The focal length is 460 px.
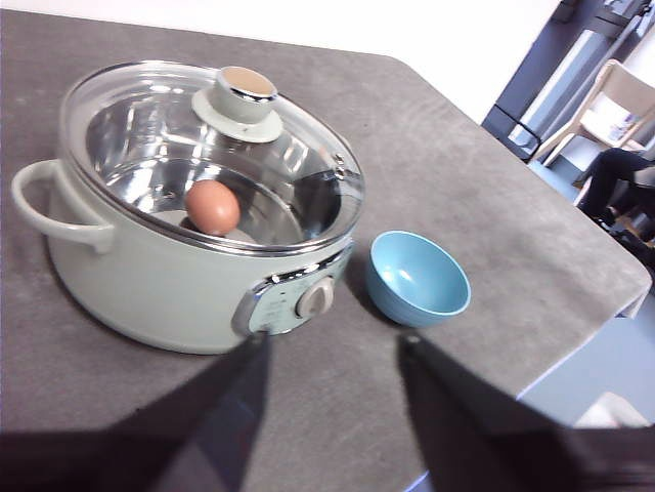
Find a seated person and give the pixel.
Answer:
(624, 185)

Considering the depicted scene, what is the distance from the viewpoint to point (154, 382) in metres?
0.359

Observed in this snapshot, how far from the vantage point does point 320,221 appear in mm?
421

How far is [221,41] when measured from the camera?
2.756ft

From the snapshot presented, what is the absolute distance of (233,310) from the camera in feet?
1.091

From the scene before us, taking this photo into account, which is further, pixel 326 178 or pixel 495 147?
pixel 495 147

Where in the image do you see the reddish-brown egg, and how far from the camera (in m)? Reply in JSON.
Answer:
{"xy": [213, 206], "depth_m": 0.390}

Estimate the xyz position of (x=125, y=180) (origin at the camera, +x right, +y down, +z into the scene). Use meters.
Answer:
(-0.180, -0.056, 0.400)

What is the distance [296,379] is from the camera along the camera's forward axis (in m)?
0.403

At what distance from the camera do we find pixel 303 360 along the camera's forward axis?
0.420 meters

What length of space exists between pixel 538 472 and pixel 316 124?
1.415 feet

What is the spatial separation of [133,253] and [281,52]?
2.360 ft

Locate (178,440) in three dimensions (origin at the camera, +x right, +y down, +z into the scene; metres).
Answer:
(-0.025, 0.031, 0.074)

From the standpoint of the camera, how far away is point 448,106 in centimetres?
105.5

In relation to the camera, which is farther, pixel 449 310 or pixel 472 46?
pixel 472 46

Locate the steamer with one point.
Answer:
[184,205]

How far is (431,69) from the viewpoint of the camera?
129.5cm

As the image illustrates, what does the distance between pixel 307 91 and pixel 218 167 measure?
1.393ft

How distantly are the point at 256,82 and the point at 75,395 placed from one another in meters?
0.261

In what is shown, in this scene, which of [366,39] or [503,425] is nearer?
[503,425]
